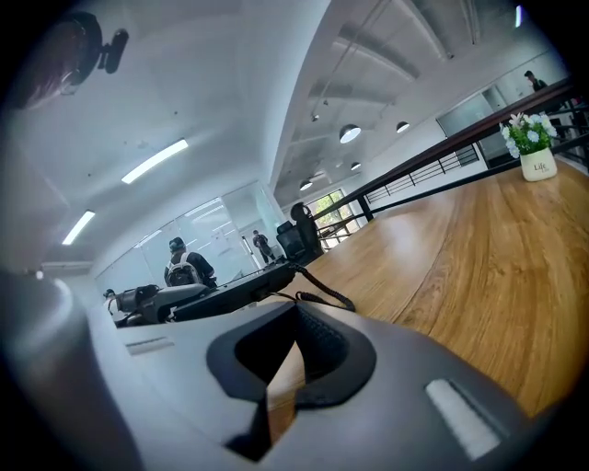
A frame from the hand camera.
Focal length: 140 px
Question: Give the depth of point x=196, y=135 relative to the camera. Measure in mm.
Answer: I'd say 2024 millimetres.

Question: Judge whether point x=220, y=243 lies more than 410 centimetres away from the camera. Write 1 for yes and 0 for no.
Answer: 0

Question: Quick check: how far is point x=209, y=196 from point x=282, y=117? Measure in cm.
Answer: I get 226.7 centimetres.

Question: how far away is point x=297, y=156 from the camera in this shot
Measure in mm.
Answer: Point x=297, y=156 sits about 4860 millimetres away.

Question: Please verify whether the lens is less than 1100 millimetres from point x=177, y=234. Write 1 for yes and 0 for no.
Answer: 0

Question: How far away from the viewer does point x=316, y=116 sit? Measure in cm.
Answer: Its depth is about 254.6 centimetres.

